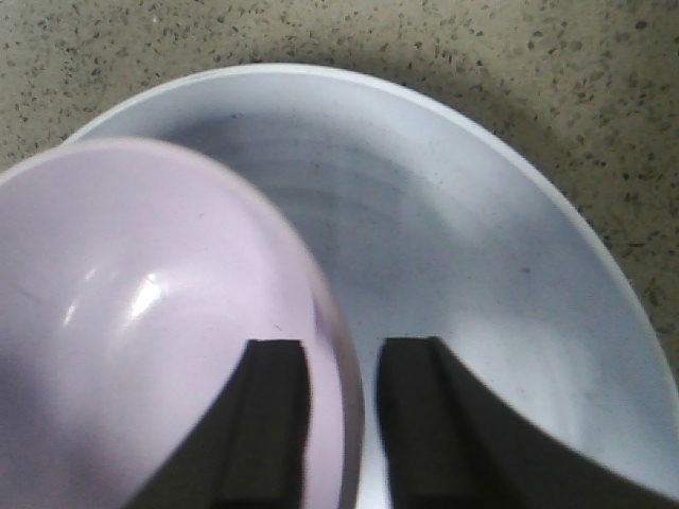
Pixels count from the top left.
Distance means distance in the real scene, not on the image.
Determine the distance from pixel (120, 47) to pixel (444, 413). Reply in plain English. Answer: 0.192 m
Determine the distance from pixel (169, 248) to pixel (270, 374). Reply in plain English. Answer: 0.074 m
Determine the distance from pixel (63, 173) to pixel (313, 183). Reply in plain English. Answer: 0.070 m
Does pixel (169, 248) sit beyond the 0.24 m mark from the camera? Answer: no
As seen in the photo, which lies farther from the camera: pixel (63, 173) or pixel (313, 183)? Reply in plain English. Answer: I think pixel (313, 183).
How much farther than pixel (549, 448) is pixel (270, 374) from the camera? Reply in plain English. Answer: Pixel (270, 374) is farther by 0.028 m.
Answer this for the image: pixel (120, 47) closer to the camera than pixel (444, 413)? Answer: no
